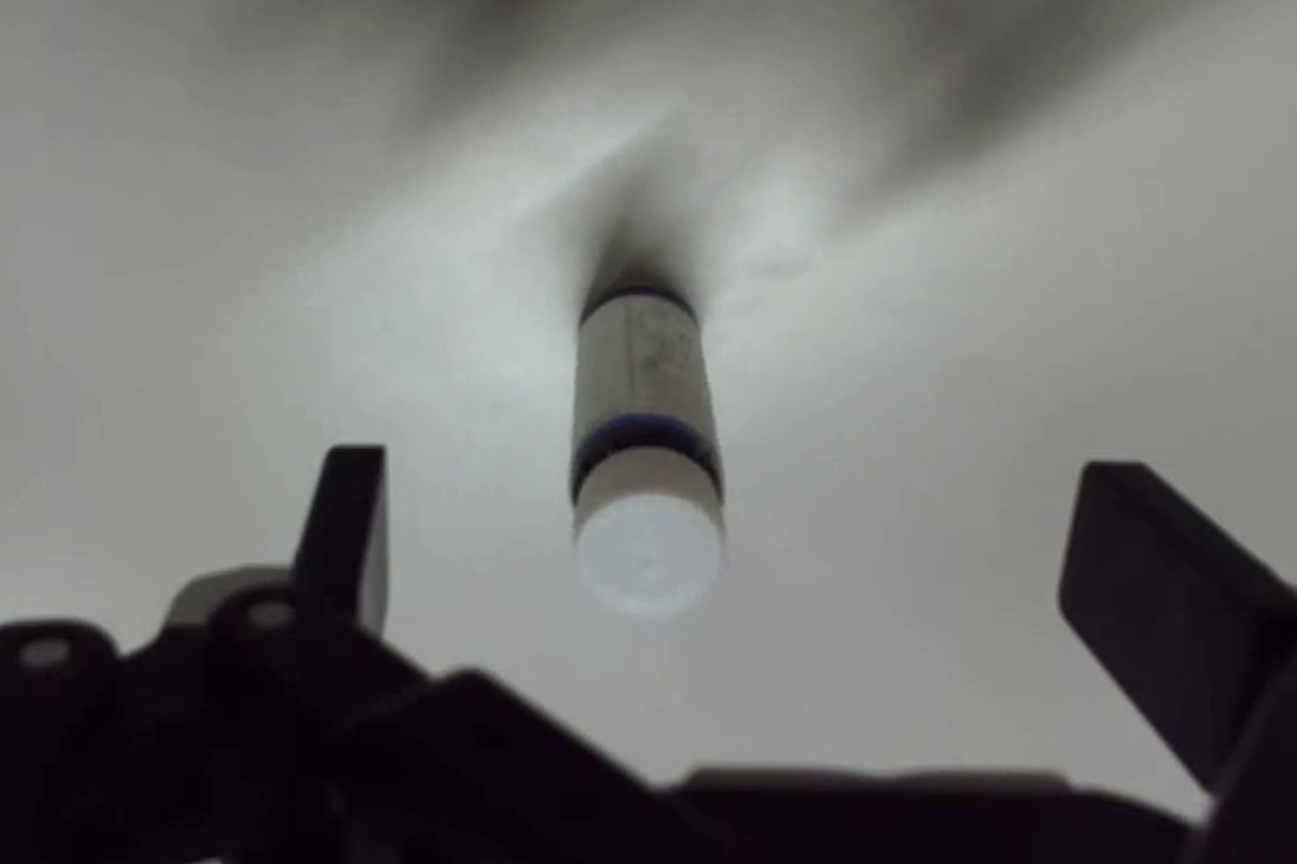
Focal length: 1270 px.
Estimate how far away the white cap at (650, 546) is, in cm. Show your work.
True span: about 2.4 cm
Edge pixels: (650, 447), (650, 617)
Span in the image = 617 - 447 = 170 px
Depth = focal length * true span / span in the image = 1270 * 2.4 / 170 = 17.9 cm
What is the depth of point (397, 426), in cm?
26.1
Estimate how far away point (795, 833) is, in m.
0.091
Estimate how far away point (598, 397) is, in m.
0.208
